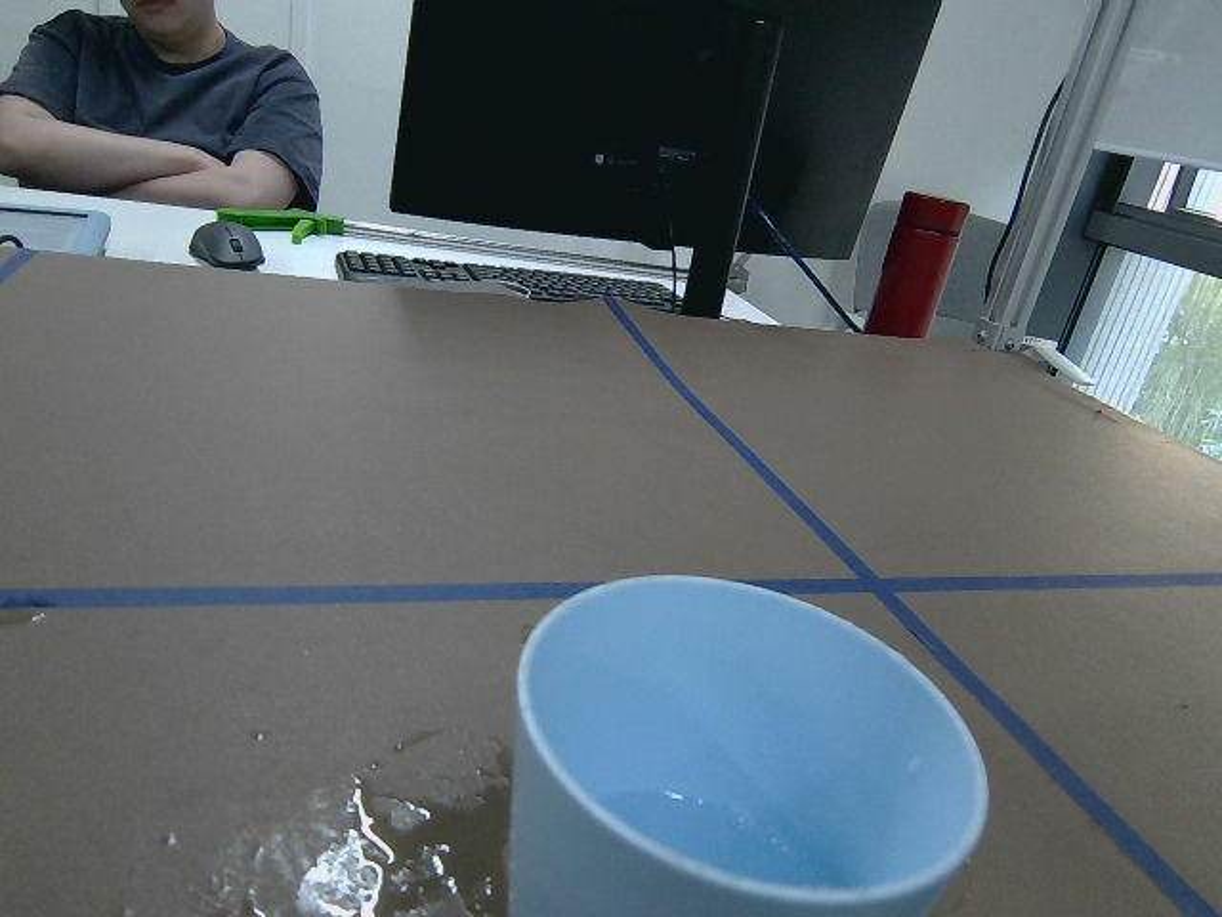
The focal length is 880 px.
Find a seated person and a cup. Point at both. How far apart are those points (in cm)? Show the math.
Seated person: pixel (161, 106), depth ~ 137.6 cm
Cup: pixel (747, 765), depth ~ 18.5 cm
Gap across the image ~ 95.5 cm
Depth gap = 137.6 - 18.5 = 119.1 cm
Total distance = sqrt(gap across the image**2 + depth gap**2) = sqrt(95.5**2 + 119.1**2) = 152.7 cm
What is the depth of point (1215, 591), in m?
0.43
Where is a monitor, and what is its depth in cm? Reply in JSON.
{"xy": [650, 113], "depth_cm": 79.5}
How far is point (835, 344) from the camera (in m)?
0.73
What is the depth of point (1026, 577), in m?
0.40
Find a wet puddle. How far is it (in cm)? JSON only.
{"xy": [344, 860], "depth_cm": 20.4}
